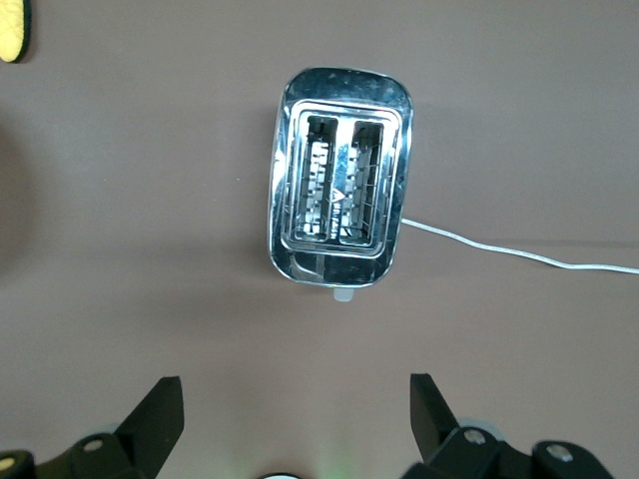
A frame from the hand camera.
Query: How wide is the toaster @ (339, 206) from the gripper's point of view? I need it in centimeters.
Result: around 15.3 centimetres
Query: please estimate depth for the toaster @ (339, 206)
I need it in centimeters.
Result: around 44.0 centimetres
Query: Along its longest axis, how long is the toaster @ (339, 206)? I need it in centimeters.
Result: around 24.3 centimetres
